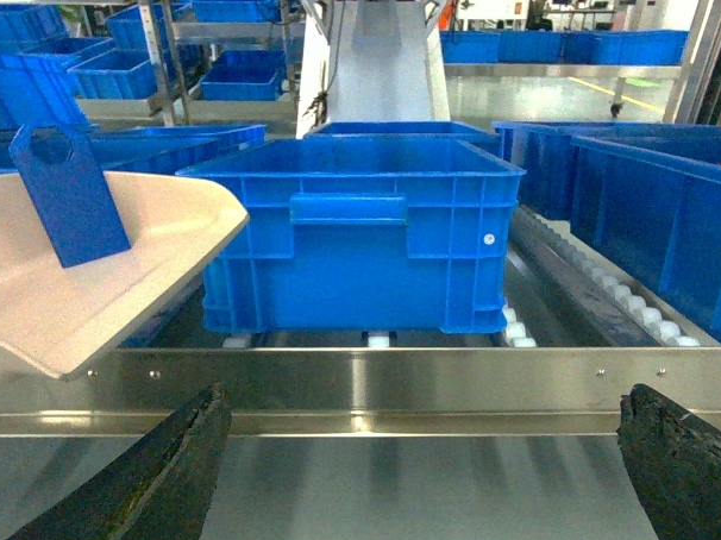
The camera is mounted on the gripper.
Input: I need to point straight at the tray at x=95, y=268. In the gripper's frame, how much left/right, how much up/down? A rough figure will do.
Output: Go 0.21 meters left and 0.08 meters down.
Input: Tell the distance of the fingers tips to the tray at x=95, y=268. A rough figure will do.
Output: The tray at x=95, y=268 is 0.31 meters away.
